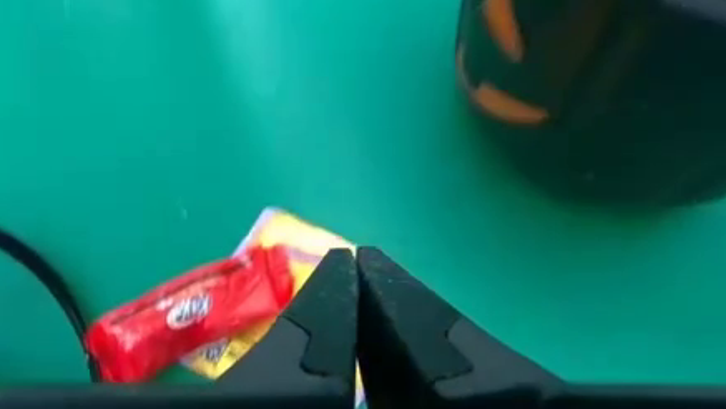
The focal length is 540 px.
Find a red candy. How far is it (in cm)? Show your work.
Position in the image: (230, 295)
Edges: (97, 360), (288, 265)
Apparent size = √((288 - 97)² + (360 - 265)²) = 213 px
Actual size ≈ 8.0 cm
Distance from the camera = focal length × actual size / apparent size = 540 × 8.0 / 213 = 20.3 cm
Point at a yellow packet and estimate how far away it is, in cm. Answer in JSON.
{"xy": [281, 230], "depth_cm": 25.3}
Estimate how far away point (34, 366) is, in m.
0.23
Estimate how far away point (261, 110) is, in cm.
29.1
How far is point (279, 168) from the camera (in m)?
0.27
